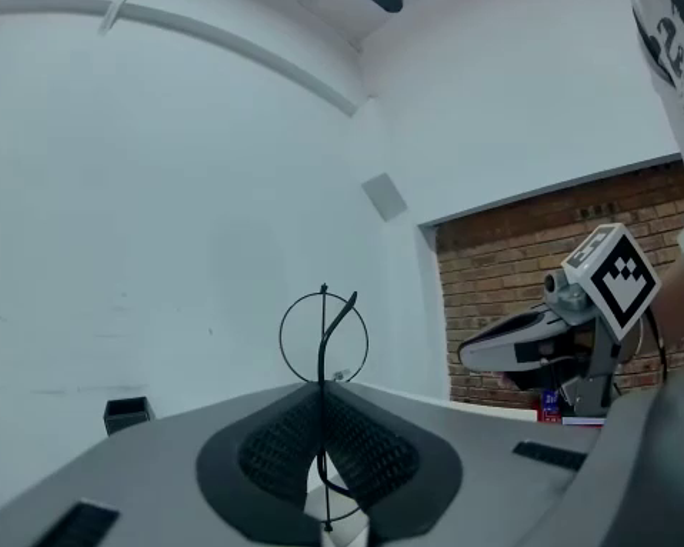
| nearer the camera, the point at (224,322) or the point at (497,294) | the point at (224,322) |
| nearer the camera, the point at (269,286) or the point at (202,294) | the point at (202,294) |
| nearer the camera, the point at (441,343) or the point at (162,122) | the point at (162,122) |
